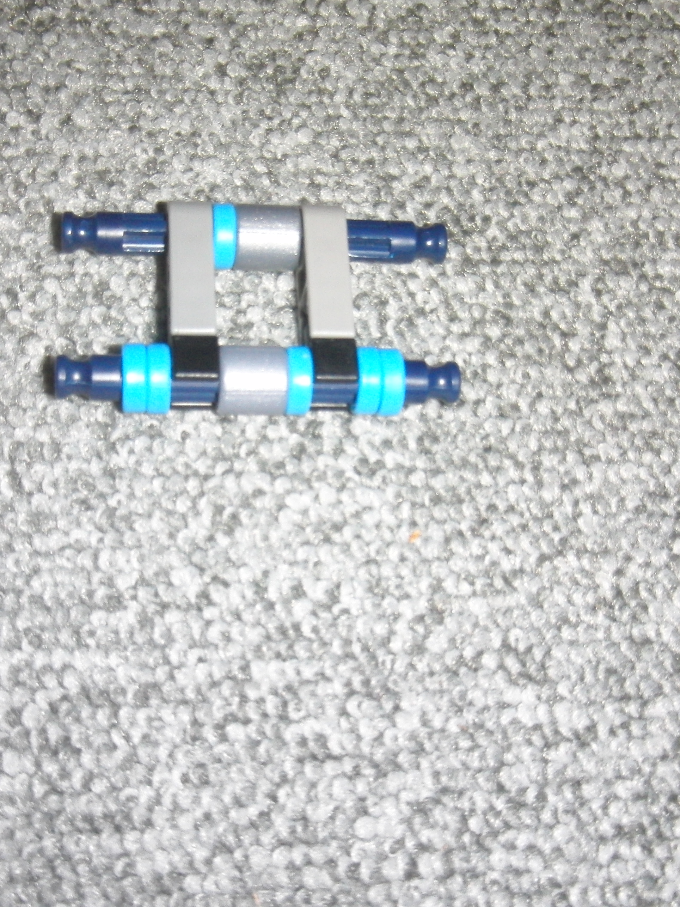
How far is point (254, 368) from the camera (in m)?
0.180
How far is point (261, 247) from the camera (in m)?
0.180
